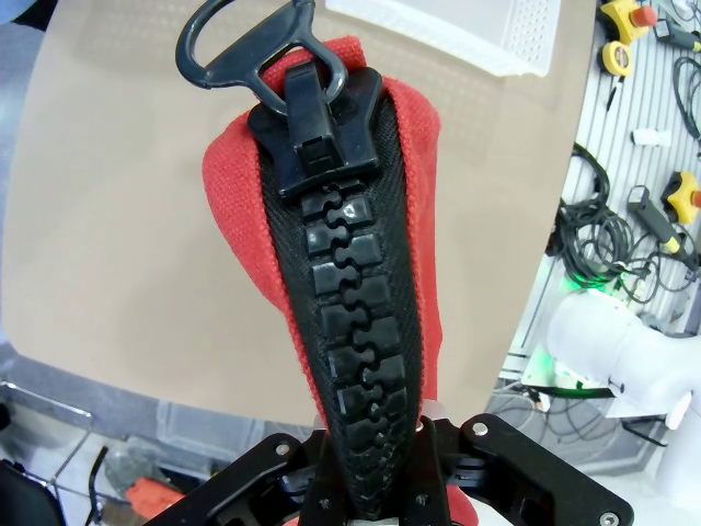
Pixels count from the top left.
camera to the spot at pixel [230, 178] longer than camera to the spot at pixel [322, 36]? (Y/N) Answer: N.
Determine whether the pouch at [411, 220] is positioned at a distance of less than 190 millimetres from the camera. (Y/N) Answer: Y.
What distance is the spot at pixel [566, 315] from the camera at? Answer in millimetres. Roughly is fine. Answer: Somewhere near 593 millimetres.
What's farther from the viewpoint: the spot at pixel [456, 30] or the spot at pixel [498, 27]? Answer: It would be the spot at pixel [498, 27].
